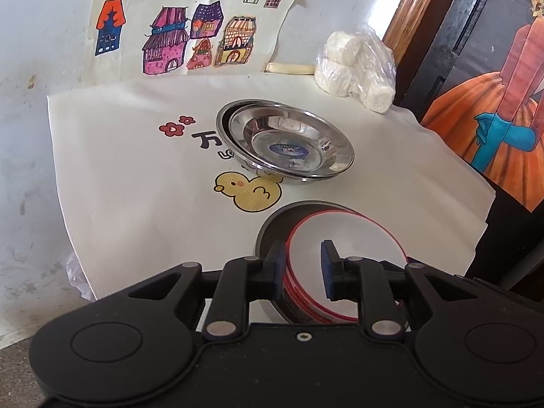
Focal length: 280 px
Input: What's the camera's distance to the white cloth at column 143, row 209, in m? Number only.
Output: 0.214
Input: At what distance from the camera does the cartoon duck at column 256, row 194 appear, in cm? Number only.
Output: 28.5
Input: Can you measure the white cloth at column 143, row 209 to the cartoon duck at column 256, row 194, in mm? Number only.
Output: 115
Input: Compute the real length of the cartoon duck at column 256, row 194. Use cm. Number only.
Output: 6.9
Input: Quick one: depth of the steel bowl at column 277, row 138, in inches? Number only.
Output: 14.4
